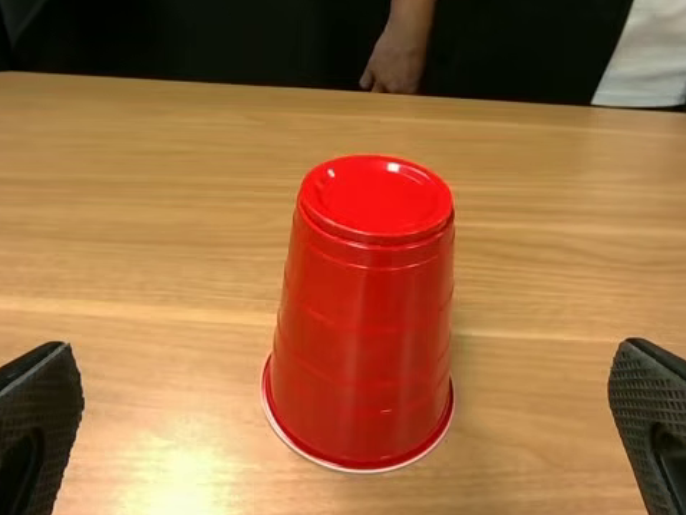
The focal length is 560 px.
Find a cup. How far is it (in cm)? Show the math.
Pixel: (355, 382)
Edge pixels: (356, 471), (359, 155)
Apparent size = √((359 - 356)² + (471 - 155)²) = 316 px
Real size ≈ 13.6 cm
Distance = focal length · real size / apparent size = 560 · 13.6 / 316 = 24.1 cm
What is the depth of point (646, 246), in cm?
39.4
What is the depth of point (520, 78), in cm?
66.2
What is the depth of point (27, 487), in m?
0.067
